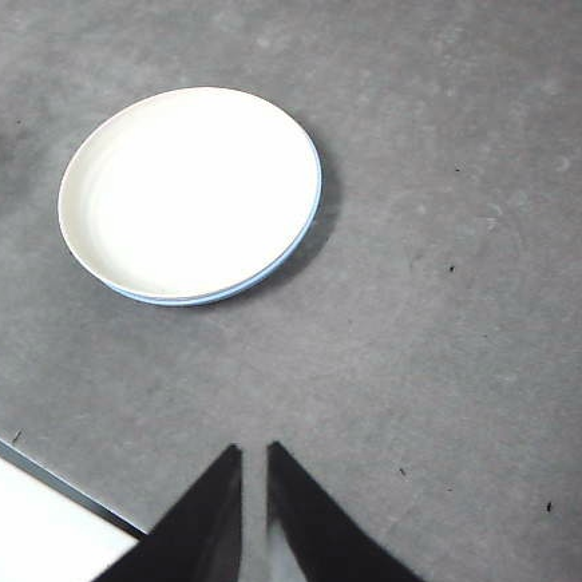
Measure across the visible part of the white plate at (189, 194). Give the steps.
Actual size ≈ 19.6 cm
Opposite edges: (103, 281), (277, 107)
Apparent size = √((277 − 103)² + (281 − 107)²) = 246 px
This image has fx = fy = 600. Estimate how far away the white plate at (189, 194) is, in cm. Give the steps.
Depth = focal length × actual size / apparent size = 600 × 19.6 / 246 = 47.8 cm
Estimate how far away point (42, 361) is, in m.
0.46
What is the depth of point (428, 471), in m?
0.36
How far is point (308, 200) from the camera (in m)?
0.45
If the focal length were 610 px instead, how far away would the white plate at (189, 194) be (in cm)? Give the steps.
Depth = focal length × actual size / apparent size = 610 × 19.6 / 246 = 48.6 cm
